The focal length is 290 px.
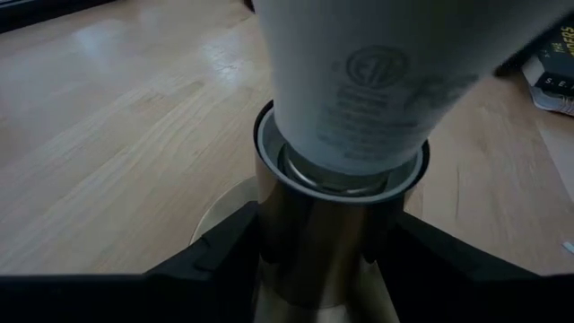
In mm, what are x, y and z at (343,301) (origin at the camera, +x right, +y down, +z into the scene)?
(19, 50, 105)

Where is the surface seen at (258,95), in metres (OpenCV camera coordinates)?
(-0.026, -0.056, 0.242)

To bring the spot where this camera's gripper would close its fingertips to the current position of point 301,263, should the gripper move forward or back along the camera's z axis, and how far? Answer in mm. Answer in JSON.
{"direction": "back", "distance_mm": 26}

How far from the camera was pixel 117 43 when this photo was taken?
0.292 m

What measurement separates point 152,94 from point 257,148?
0.192 metres

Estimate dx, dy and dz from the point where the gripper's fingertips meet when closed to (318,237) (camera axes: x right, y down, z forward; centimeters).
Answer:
(-0.3, 0.0, -3.7)

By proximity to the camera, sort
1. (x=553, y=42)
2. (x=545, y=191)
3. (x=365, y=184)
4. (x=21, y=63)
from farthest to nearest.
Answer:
(x=553, y=42)
(x=21, y=63)
(x=545, y=191)
(x=365, y=184)

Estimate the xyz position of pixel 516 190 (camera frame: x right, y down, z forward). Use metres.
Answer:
(0.146, 0.018, 0.184)

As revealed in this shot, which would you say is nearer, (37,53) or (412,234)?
(412,234)

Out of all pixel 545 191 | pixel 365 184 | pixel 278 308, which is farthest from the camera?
pixel 545 191

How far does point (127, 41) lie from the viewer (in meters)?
0.299

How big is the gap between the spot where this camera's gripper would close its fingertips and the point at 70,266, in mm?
107

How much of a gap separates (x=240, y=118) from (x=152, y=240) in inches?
4.28

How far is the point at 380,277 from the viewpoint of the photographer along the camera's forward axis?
0.369ft

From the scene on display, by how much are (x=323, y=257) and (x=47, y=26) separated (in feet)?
1.291

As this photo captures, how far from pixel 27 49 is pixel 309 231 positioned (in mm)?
335

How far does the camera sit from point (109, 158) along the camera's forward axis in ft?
0.565

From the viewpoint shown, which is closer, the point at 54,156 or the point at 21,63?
the point at 54,156

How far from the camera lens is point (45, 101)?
208 mm

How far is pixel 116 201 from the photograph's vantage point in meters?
0.150

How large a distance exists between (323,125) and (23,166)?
187mm

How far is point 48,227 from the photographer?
0.135m

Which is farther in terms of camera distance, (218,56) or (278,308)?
(218,56)

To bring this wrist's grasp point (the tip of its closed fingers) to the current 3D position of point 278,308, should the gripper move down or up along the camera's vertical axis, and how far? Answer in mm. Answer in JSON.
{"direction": "down", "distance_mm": 34}

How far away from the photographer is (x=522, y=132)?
0.772 feet

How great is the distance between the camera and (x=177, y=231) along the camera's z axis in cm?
14.0

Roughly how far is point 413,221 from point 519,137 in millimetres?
209
